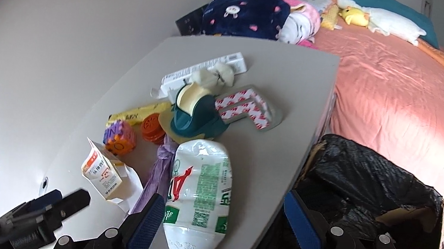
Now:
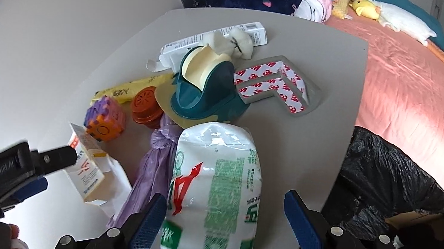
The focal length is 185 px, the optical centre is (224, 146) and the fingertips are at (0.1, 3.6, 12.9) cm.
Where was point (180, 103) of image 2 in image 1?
[177, 126]
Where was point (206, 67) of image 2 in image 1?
[194, 99]
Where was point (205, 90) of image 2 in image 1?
[193, 116]
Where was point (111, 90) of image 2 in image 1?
[123, 114]
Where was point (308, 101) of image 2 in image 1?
[271, 119]
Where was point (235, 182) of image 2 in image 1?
[214, 179]
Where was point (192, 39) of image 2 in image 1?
[186, 71]
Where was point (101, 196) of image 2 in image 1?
[119, 195]
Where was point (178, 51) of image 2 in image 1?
[174, 85]
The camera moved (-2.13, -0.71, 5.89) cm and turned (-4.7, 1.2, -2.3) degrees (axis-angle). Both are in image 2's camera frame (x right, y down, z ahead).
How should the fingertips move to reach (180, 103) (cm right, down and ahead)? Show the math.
In image 1: (177, 126)
Lens distortion: small
With the camera's turn undone = (177, 126) rotated by (4.7, -1.2, 2.3) degrees = (173, 108)
Disparity in x = 173 − 180 = -7 px, too small to triangulate
Depth ≈ 15.6 cm
Right of the camera ≈ -3.9 cm
Down from the camera ≈ -3.8 cm
Offset = (right, down, depth) − fingertips = (-3.9, -3.8, 15.6) − (0.1, 3.6, 12.9) = (-4.0, -7.4, 2.7) cm
Between the fingers? no
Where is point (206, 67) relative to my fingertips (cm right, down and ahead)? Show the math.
In image 1: (194, 99)
Lens distortion: small
With the camera's turn undone = (194, 99) rotated by (4.7, -1.2, 2.3) degrees = (191, 81)
Disparity in x = 191 − 206 = -15 px
Pixels from centre = 191 − 224 = -33 px
Depth = (focal length × move right − pixels from centre × move ahead) / disparity = (185 × (-2.13) − (-33) × 5.89) / (-15) = (-394.05 − (-194.37)) / (-15) = -199.68 / (-15) = 13.3 cm
Right of the camera ≈ -1.4 cm
Down from the camera ≈ -6.2 cm
Offset = (right, down, depth) − fingertips = (-1.4, -6.2, 13.3) − (0.1, 3.6, 12.9) = (-1.5, -9.8, 0.4) cm
Between the fingers? no
